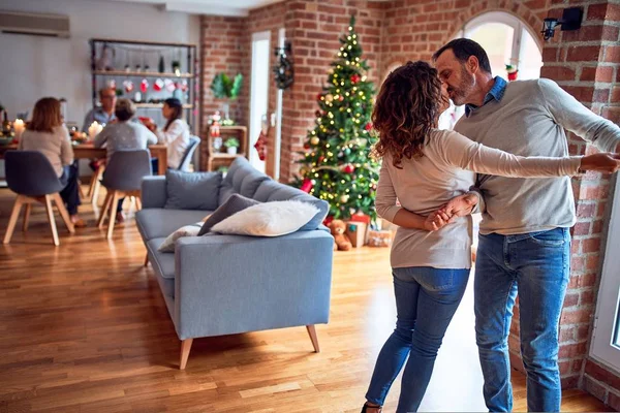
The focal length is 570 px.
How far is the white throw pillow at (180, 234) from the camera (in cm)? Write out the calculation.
Edges: (159, 251), (202, 221)
Real size ≈ 31.3 cm
Size in pixels = √((202 - 159)² + (251 - 221)²) = 52 px
Distance from the camera = focal length × real size / size in pixels = 570 × 31.3 / 52 = 343.1 cm
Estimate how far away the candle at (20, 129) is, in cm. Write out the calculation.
Edges: (24, 122), (15, 137)
Real size ≈ 17.8 cm
Size in pixels = √((24 - 15)² + (137 - 122)²) = 17 px
Distance from the camera = focal length × real size / size in pixels = 570 × 17.8 / 17 = 596.8 cm
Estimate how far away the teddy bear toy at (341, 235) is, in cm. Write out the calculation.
Edges: (335, 219), (344, 251)
Real size ≈ 31.4 cm
Size in pixels = √((344 - 335)² + (251 - 219)²) = 33 px
Distance from the camera = focal length × real size / size in pixels = 570 × 31.4 / 33 = 542.4 cm
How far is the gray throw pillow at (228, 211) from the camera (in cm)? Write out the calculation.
Edges: (197, 235), (257, 201)
Real size ≈ 39.9 cm
Size in pixels = √((257 - 197)² + (235 - 201)²) = 69 px
Distance from the camera = focal length × real size / size in pixels = 570 × 39.9 / 69 = 329.6 cm
